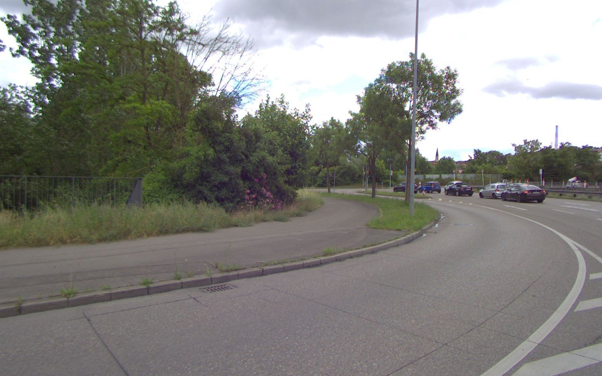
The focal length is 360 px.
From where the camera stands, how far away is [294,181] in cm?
1816

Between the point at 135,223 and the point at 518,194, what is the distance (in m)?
32.2

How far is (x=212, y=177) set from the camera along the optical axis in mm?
13252

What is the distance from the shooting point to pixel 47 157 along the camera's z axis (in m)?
31.6

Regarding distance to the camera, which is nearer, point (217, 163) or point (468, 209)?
point (217, 163)

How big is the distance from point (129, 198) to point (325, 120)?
35423 millimetres

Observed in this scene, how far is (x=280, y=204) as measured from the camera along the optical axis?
17.2 meters

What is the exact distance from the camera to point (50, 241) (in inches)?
292

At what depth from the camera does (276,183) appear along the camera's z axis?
1719 centimetres

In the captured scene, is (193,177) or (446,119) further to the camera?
(446,119)

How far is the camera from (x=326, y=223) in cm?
1246

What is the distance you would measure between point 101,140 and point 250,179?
995cm

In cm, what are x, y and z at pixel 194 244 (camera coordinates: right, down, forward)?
(-237, 120, 798)

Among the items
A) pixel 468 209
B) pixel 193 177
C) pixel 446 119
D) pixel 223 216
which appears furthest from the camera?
pixel 446 119

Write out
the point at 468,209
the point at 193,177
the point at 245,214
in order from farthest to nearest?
the point at 468,209
the point at 193,177
the point at 245,214

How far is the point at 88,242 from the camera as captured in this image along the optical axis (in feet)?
24.8

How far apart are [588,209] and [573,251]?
53.0 feet

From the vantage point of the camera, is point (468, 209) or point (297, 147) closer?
point (297, 147)

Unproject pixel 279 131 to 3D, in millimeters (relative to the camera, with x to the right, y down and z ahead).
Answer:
(-1016, -2589, 17107)

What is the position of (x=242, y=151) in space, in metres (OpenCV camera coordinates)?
(-2.47, -1.48, 15.03)

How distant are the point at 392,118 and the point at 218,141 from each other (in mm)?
12505

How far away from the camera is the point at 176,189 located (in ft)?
46.1

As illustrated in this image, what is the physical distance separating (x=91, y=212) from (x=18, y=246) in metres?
1.91
